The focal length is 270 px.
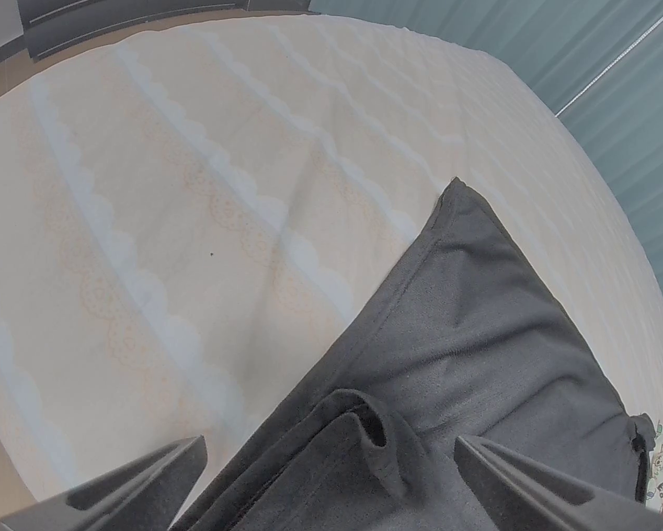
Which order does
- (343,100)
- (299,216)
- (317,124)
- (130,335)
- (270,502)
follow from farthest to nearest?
(343,100) > (317,124) > (299,216) > (130,335) > (270,502)

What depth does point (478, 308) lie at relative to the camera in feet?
0.537

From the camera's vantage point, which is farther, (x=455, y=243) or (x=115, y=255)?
(x=455, y=243)

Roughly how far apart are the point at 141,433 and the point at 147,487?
0.168 ft

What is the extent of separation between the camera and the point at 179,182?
144mm

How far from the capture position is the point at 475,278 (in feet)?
0.570

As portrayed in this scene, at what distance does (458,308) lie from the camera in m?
0.158

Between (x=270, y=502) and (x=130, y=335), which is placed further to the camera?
(x=130, y=335)

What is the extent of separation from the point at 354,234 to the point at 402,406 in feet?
0.337

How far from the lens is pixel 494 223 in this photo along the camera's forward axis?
19.8 cm

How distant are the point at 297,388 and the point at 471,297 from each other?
0.410 ft

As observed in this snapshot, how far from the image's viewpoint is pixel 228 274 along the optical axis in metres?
0.130

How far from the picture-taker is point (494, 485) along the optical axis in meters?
0.055

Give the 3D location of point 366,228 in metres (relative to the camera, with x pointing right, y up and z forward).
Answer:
(0.022, 0.024, 0.175)

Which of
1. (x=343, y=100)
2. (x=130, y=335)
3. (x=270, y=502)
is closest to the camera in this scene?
(x=270, y=502)

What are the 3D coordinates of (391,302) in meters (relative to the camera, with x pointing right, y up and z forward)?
(0.033, -0.020, 0.148)

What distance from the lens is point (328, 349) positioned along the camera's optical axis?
130 millimetres

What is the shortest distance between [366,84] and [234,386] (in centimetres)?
31.9

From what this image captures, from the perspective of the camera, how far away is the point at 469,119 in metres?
0.338

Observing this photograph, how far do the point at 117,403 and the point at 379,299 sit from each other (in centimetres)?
13.8

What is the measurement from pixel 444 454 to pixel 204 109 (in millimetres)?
270

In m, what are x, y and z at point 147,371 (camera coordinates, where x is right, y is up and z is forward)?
(-0.080, -0.043, 0.097)

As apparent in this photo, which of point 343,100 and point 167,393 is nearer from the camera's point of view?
point 167,393
